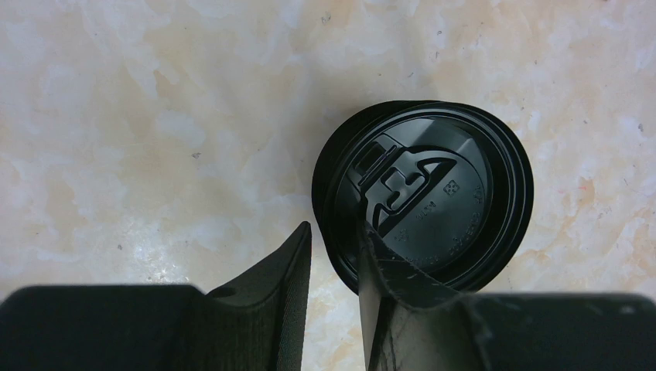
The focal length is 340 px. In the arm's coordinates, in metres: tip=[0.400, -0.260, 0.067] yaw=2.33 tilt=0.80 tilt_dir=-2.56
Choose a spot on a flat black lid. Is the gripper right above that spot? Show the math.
Flat black lid: at (440, 193)
Where the gripper would land: (333, 228)
Gap right in the picture ≈ 0.048 m
Gap up in the picture ≈ 0.015 m
Picture right, in the arm's axes = (cos(yaw), sin(yaw)) = (cos(2.33), sin(2.33)) = (-0.688, 0.725)
Picture up, in the arm's axes = (-sin(yaw), cos(yaw)) = (-0.725, -0.688)
Move = gap right × picture right + gap up × picture up = 0.048 × (-0.688, 0.725) + 0.015 × (-0.725, -0.688) = (-0.044, 0.024) m
Target = tip + move = (0.400, -0.260) + (-0.044, 0.024) = (0.356, -0.236) m
Distance to move = √((-0.044)² + 0.024²) = 0.050 m
Lined up (within 0.02 m)? 0.050 ≥ 0.02, so no
